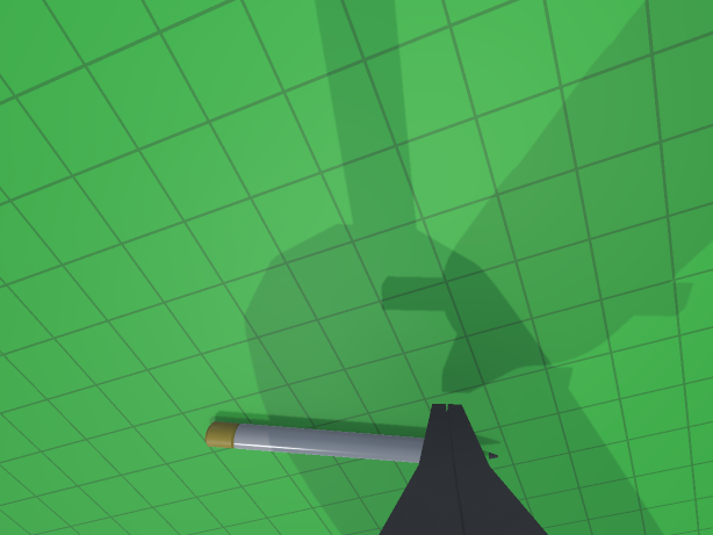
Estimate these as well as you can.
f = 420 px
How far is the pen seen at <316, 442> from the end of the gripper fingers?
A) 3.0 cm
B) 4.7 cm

B)

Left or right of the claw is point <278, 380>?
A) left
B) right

A)

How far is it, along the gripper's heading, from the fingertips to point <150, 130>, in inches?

0.2 in

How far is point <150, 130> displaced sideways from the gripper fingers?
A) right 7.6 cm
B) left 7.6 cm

B)

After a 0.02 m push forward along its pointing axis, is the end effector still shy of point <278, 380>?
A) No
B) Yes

A)

